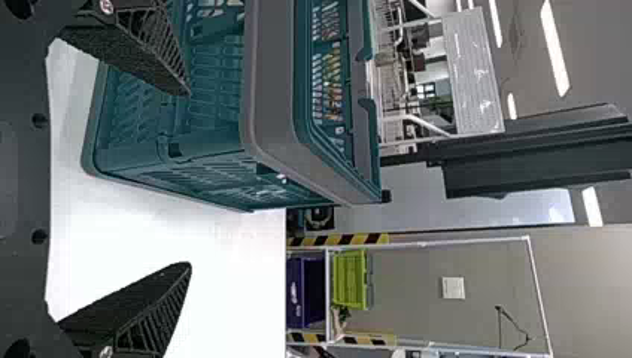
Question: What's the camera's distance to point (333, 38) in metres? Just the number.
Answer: 0.60

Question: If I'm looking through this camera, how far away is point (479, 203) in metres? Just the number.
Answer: 2.05

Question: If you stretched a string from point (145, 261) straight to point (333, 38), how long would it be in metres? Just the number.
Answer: 0.48

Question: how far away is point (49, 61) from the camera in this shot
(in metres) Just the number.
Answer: 0.30

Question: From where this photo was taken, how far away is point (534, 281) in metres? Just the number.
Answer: 1.69

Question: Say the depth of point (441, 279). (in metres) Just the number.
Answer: 2.00

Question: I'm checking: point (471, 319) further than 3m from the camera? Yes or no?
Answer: No.

